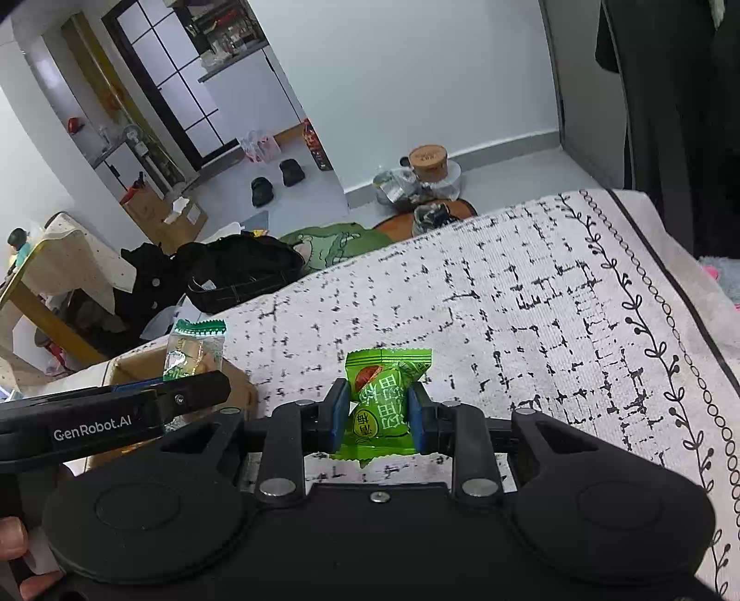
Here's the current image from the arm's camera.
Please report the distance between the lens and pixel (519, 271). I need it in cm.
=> About 29 cm.
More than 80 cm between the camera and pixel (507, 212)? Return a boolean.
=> False
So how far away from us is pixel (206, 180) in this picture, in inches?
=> About 98 in.
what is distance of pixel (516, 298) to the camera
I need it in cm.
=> About 28 cm.
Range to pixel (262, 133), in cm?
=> About 203 cm.
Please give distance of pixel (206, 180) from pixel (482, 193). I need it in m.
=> About 2.34 m.
